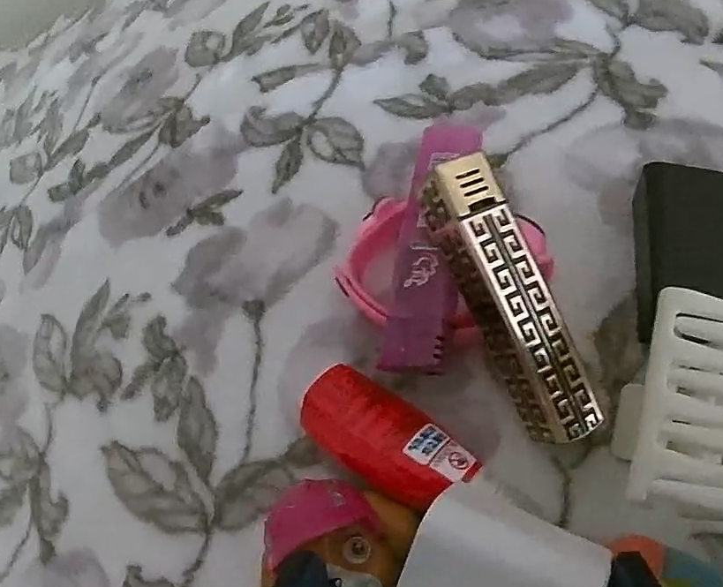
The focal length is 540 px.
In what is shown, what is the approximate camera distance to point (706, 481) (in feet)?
0.29

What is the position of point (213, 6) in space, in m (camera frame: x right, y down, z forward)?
(-0.103, -0.192, 0.314)

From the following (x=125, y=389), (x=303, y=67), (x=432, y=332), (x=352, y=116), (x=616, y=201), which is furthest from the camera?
(x=303, y=67)

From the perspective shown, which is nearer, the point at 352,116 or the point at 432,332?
the point at 432,332

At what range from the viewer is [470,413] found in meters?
0.15

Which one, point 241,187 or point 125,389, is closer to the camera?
point 125,389

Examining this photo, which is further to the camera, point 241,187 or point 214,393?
point 241,187

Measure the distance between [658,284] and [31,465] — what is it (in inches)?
9.83

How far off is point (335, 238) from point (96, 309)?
0.11 metres

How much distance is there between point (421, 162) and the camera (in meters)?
0.17

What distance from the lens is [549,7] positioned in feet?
0.69

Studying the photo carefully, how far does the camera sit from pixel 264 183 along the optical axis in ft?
0.72

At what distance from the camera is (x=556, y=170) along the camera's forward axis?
0.593ft

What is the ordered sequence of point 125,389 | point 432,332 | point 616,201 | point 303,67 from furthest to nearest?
point 303,67, point 125,389, point 616,201, point 432,332

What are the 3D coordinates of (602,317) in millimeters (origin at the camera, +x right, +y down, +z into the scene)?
(73, 5, 154)

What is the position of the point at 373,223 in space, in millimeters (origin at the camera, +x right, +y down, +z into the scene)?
(4, -23, 175)

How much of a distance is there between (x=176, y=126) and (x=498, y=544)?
245 mm

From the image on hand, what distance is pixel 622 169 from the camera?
174mm

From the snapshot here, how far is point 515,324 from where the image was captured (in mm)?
128

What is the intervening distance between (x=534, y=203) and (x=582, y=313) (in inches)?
1.72

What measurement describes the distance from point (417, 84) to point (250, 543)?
186 mm

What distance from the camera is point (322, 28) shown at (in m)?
0.26

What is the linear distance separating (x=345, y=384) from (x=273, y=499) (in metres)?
0.05
